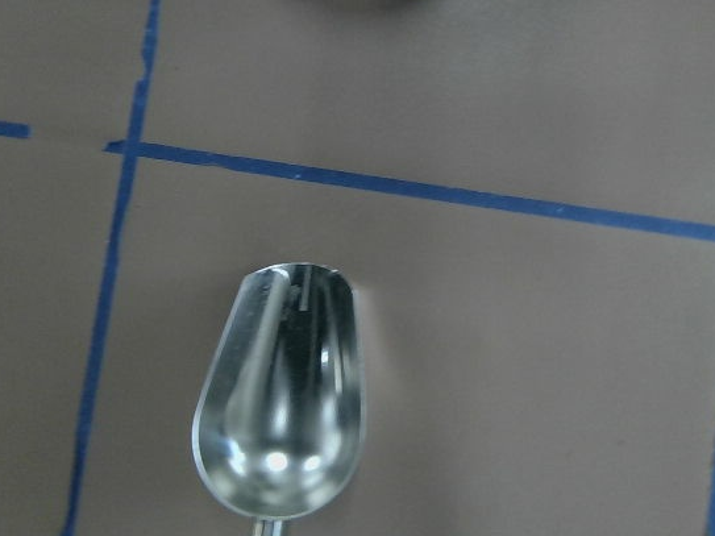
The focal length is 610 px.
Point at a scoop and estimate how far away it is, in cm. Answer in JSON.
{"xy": [282, 387], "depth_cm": 36.1}
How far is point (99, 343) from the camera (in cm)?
40.1
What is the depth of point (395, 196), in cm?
39.5
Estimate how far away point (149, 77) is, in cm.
40.7
